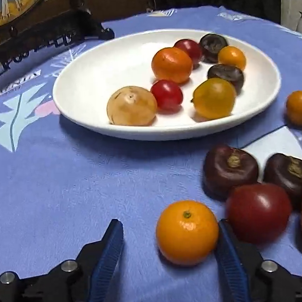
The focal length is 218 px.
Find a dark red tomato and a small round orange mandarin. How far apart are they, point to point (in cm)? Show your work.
Dark red tomato: at (259, 212), depth: about 10.3 cm
Small round orange mandarin: at (187, 237), depth: about 10.2 cm
Gap in the image plane: about 3.9 cm
Depth gap = 10.3 - 10.2 = 0.1 cm
Total distance = sqrt(gap in the image plane^2 + depth gap^2) = sqrt(3.9^2 + 0.1^2) = 3.9 cm
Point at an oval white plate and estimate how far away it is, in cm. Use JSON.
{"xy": [87, 103], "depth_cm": 21.9}
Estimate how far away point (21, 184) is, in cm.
16.9
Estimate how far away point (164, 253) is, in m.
0.108
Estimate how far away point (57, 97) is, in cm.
18.9
